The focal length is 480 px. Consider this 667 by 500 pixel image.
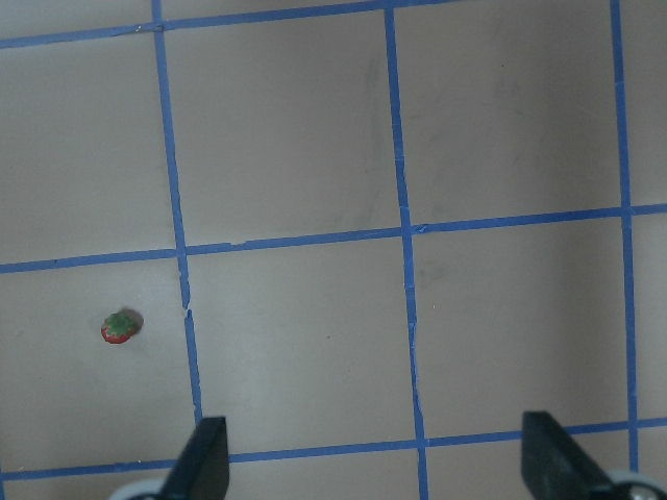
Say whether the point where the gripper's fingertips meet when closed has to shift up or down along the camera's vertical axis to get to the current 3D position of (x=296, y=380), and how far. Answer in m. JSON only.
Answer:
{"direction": "down", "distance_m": 0.085}

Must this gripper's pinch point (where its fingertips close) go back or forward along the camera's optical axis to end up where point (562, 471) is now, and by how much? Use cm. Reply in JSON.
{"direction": "back", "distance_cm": 4.1}

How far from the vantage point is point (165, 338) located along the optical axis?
1.736 feet

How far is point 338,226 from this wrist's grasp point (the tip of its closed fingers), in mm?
369

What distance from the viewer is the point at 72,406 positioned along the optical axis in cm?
53.6

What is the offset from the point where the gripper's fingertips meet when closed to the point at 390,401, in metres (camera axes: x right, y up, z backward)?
(0.049, -0.108, -0.375)

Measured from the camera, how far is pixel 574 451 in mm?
120

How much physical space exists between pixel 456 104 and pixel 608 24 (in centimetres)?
17.6

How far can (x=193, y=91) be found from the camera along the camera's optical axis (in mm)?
508

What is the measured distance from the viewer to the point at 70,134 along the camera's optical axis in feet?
1.678

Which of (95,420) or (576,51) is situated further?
(95,420)

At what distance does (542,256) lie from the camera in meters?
0.521

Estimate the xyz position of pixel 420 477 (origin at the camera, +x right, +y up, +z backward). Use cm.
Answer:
(9.6, -25.4, -54.2)

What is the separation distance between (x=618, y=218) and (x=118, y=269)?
541mm

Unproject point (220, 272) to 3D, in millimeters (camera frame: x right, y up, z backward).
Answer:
(-124, -22, -524)

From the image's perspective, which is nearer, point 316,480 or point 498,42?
point 498,42

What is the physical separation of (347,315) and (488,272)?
0.522 feet

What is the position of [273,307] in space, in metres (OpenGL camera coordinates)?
(-0.067, -0.061, -0.527)

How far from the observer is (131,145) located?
1.681 ft

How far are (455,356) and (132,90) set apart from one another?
0.448 meters

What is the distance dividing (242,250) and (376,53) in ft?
0.824

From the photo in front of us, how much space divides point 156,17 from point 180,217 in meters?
0.209

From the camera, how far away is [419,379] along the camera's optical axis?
20.98 inches

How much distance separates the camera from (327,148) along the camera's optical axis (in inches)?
20.18
